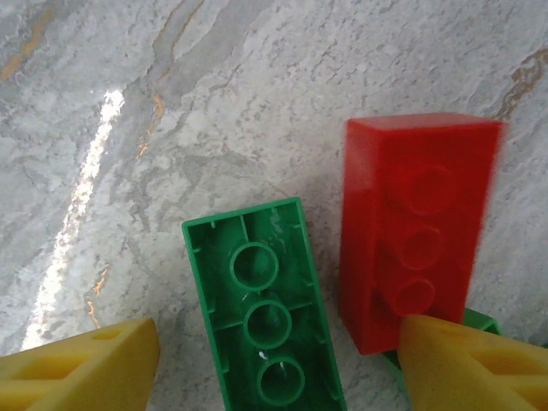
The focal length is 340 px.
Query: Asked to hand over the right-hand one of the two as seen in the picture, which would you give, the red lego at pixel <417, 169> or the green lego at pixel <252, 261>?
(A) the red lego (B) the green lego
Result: (A)
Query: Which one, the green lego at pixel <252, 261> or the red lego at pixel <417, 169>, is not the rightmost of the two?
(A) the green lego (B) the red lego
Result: (A)
